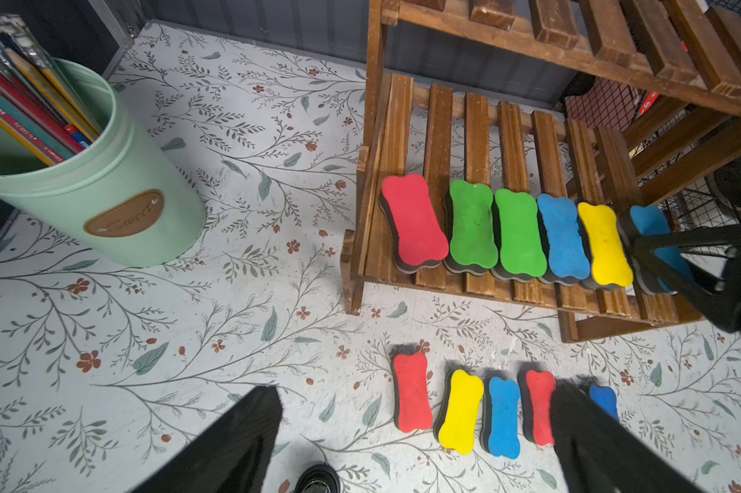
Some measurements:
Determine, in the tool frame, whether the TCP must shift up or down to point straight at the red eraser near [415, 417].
down
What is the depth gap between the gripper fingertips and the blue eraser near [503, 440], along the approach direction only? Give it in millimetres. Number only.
117
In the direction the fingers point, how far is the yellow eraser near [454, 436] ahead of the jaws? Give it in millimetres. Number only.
114
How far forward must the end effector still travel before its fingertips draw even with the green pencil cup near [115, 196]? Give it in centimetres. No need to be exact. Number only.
16
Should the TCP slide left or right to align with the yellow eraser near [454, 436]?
right
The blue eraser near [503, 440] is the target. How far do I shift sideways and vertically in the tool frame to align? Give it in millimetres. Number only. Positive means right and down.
[98, 229]
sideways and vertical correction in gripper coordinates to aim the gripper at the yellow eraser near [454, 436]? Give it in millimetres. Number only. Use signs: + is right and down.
[46, 218]
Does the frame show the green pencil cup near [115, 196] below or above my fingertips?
above
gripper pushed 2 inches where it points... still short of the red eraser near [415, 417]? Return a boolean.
true
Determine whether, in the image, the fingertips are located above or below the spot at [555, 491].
above
